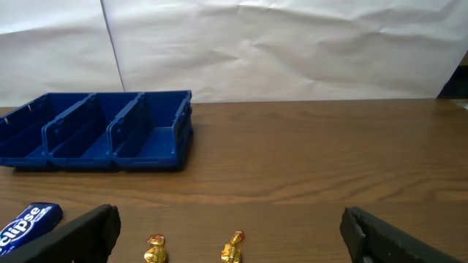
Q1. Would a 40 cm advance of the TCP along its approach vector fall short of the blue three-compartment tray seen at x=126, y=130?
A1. No.

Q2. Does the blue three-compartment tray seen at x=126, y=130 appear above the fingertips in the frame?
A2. Yes.

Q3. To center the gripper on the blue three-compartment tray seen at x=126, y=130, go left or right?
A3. Left.

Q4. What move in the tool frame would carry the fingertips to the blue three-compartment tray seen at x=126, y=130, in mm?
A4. Left by 178 mm, down by 105 mm, forward by 268 mm.

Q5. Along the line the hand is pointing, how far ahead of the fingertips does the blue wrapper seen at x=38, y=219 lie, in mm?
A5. About 118 mm.

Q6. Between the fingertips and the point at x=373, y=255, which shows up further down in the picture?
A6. The point at x=373, y=255.

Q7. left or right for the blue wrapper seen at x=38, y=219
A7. Left.

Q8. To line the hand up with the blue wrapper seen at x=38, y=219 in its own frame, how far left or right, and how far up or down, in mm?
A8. Left by 228 mm, down by 145 mm.

